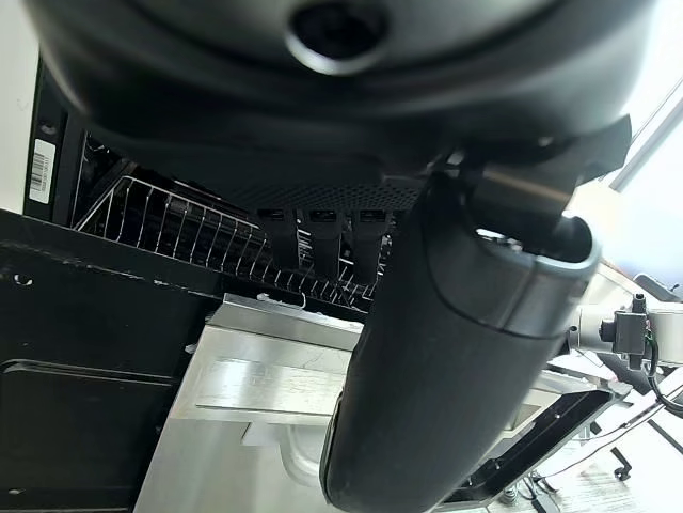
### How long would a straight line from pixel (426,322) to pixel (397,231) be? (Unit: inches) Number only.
0.9

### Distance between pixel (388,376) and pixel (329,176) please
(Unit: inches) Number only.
2.0

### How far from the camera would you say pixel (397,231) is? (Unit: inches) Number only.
3.1

